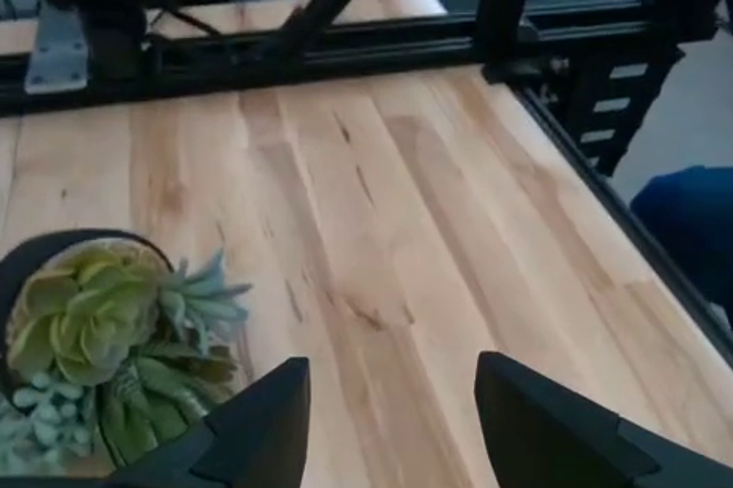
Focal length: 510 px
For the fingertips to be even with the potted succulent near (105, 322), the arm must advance 120 mm.
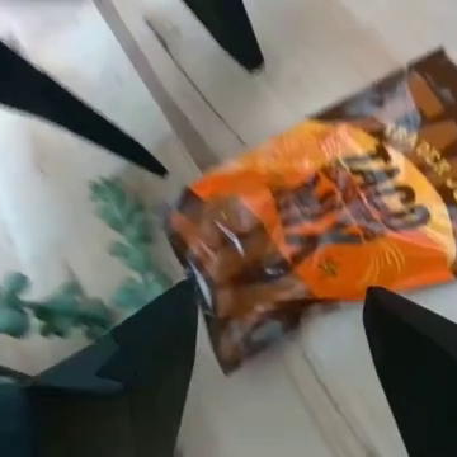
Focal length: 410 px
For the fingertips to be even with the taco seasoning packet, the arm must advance 41 mm.
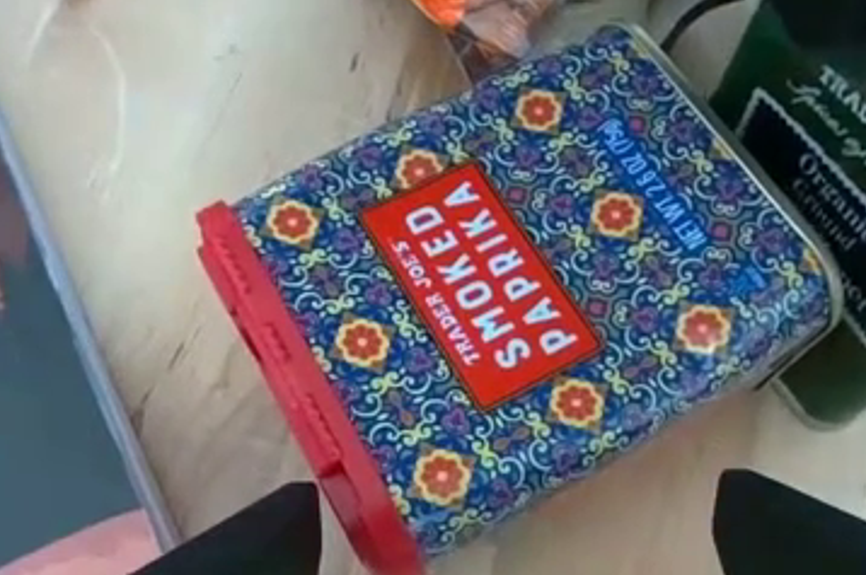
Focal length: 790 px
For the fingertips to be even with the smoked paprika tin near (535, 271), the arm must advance 19 mm.
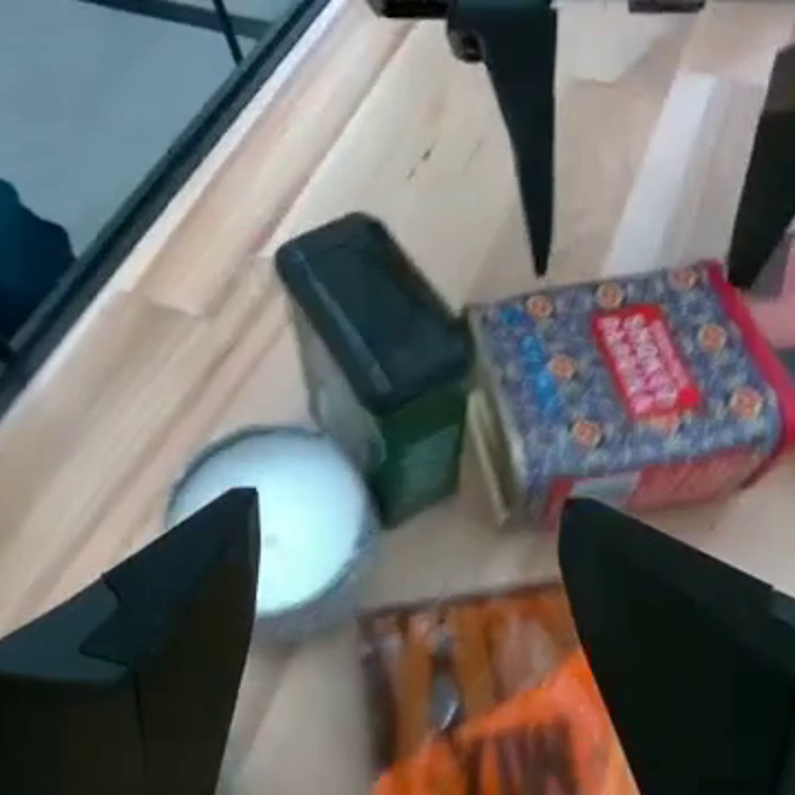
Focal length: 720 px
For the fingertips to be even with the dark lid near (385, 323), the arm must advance 74 mm.
